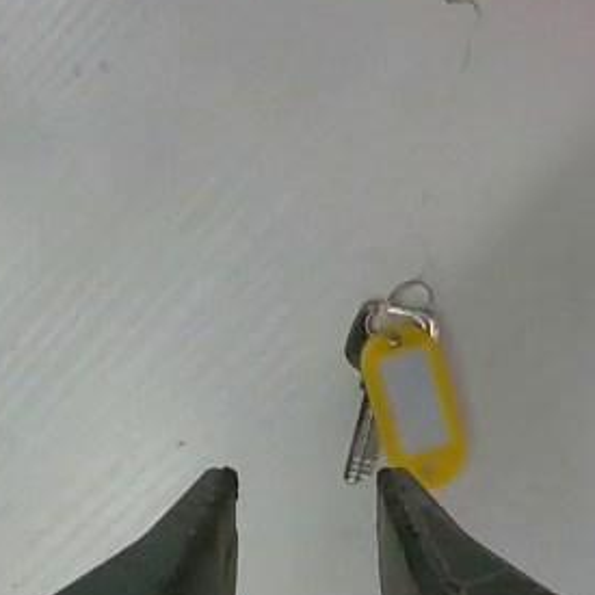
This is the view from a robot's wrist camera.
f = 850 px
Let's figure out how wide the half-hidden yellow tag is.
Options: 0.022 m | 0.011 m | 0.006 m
0.022 m
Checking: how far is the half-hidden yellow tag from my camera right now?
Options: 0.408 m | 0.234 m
0.234 m
